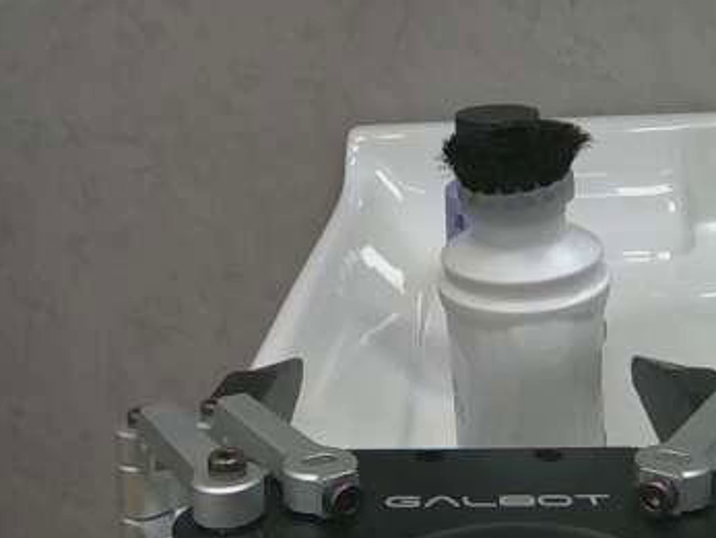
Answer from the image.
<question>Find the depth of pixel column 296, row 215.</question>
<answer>56.8 cm</answer>
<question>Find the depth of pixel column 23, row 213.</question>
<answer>59.6 cm</answer>
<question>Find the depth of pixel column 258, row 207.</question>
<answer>57.0 cm</answer>
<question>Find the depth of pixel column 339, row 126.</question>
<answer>53.8 cm</answer>
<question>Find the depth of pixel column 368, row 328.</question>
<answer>37.9 cm</answer>
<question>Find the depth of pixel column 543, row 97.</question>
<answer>51.1 cm</answer>
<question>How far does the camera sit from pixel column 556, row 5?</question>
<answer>48.7 cm</answer>
